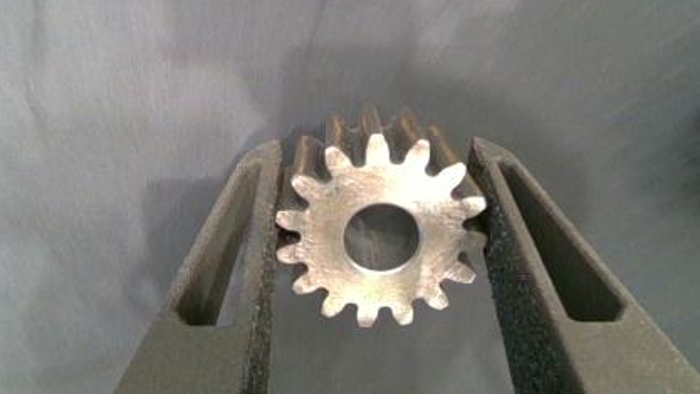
the surface at (151,223) z-depth (cm) = 14.8
range to the surface at (648,129) (cm) = 14.5
sensor-to-surface at (475,106) distance (cm) = 14.0
camera-to-surface at (247,82) distance (cm) = 13.5
depth reading for the surface at (598,61) (cm) = 13.8
camera depth of the surface at (51,210) (cm) = 14.5
